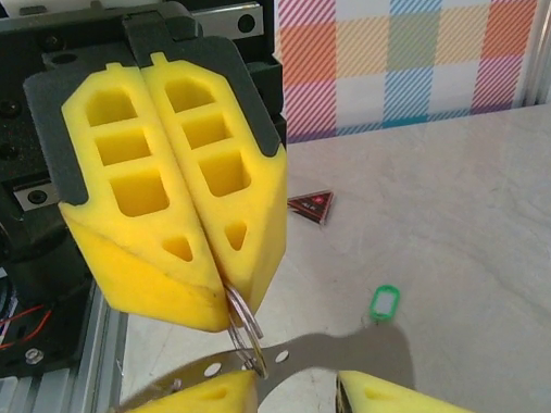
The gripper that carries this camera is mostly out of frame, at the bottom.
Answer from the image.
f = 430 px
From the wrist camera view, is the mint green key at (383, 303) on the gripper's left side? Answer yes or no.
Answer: No
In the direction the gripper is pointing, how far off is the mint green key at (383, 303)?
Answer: Still 10.0in.
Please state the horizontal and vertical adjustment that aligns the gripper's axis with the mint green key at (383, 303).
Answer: The gripper should go 3.2in to the right and 6.2in down.
